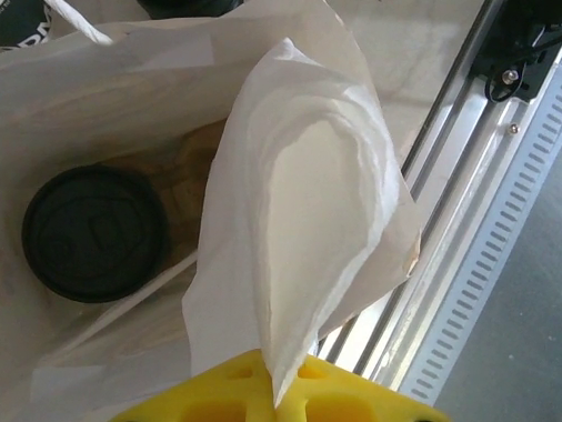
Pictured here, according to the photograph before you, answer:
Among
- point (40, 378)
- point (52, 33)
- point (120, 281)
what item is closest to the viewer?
point (40, 378)

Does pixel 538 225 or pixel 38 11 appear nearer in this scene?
pixel 38 11

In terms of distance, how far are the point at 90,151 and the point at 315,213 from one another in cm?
26.1

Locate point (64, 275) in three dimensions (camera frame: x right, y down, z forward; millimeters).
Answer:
(-133, 40, 264)

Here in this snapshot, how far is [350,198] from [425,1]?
17.11 inches

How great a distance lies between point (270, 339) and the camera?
0.071 meters

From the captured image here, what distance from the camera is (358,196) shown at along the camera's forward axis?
0.233ft

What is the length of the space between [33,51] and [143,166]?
198 millimetres

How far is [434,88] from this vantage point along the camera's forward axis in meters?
0.433

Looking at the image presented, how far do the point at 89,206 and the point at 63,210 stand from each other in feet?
0.050

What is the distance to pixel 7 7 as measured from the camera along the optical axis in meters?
0.313

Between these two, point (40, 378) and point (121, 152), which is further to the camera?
point (121, 152)

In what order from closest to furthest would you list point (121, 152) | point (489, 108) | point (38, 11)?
point (121, 152)
point (38, 11)
point (489, 108)

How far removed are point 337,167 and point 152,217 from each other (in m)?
0.222

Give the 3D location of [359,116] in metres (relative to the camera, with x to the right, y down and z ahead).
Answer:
(0.014, -0.016, 0.076)

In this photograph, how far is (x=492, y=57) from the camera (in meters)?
0.431

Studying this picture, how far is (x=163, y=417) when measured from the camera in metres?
0.064

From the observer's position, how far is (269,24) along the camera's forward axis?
17.0 cm

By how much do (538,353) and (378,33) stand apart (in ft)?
1.182

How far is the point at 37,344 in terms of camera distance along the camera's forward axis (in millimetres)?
253

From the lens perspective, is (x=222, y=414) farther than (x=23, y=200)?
No

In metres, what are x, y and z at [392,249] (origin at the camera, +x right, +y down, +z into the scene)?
(0.042, 0.014, 0.164)

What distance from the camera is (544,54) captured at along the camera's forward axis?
0.433 meters
